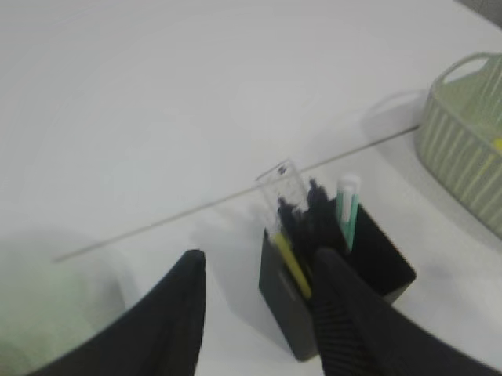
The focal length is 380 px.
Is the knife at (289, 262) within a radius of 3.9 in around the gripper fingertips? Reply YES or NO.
NO
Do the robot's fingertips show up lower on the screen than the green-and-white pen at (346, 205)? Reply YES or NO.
YES
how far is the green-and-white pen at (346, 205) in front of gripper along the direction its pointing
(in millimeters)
142 mm
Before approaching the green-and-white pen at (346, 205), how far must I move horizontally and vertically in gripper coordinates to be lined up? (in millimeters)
Right by 62 mm, down by 39 mm
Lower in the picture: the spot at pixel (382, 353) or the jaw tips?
The spot at pixel (382, 353)
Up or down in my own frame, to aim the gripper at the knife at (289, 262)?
Down
